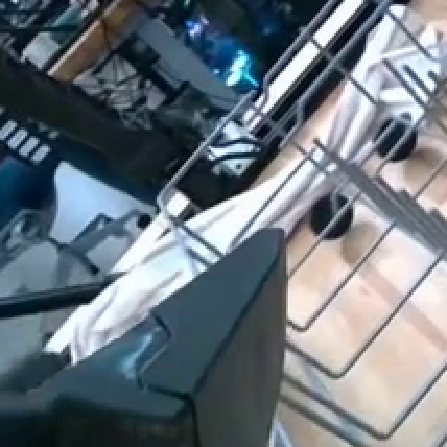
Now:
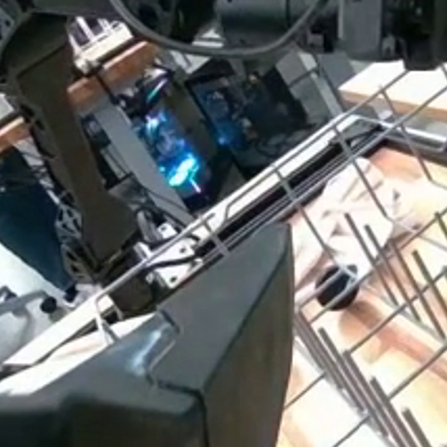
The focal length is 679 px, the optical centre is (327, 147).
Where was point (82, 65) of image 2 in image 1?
out of view
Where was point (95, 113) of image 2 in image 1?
[137, 31]
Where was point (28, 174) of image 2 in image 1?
[92, 105]
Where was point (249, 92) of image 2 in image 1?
out of view
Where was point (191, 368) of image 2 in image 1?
on the gripper
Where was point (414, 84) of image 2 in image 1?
out of view
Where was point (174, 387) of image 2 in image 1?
on the gripper
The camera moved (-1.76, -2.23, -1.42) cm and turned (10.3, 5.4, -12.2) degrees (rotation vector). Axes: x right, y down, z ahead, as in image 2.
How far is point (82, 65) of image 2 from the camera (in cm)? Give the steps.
Match in image 1: out of view, so can't triangulate
Depth by eye ~ 264.7 cm
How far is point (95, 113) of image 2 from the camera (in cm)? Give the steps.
Match in image 1: (137, 31)
Lens distortion: small
Corrected for the turn = (137, 31) rotated by (-10.3, -5.4, 12.2) degrees = (87, 107)
Shift in x = 87 - 95 = -8 px, too small to triangulate
Depth by eye ~ 264.9 cm
